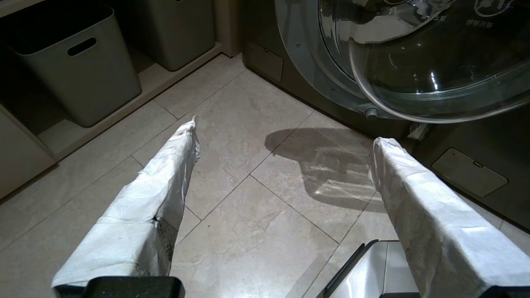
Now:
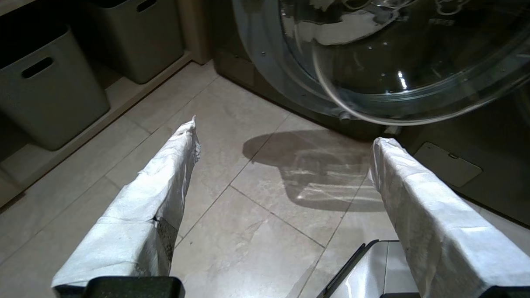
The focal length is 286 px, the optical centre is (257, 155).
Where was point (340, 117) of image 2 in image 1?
[367, 113]
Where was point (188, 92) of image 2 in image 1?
[216, 83]
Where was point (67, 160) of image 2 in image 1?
[98, 137]
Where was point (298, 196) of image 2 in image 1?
[316, 192]
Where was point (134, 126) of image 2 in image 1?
[162, 111]
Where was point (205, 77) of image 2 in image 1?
[233, 70]
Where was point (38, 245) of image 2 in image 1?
[67, 213]
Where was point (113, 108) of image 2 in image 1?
[144, 92]
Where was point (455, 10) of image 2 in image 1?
[494, 12]
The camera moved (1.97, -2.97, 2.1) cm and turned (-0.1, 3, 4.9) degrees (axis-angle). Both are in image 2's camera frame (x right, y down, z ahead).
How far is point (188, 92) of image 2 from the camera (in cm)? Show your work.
Match in image 1: (216, 83)
Lens distortion: small
Corrected for the turn = (216, 83) rotated by (0.1, -3, -4.9) degrees = (194, 86)
Disparity in x = 194 − 188 = 6 px, too small to triangulate
Depth by eye ≈ 112.2 cm
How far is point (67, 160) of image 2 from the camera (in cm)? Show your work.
Match in image 1: (98, 137)
Lens distortion: small
Corrected for the turn = (98, 137) rotated by (0.1, -3, -4.9) degrees = (77, 151)
Disparity in x = 77 − 67 = 10 px
Pixels from centre = 77 − 257 = -180 px
Depth = (focal length × move right − pixels from centre × move ahead) / disparity = (286 × 1.97 − (-180) × 2.1) / 10 = (563.42 − (-378)) / 10 = 941.42 / 10 = 94.1 cm
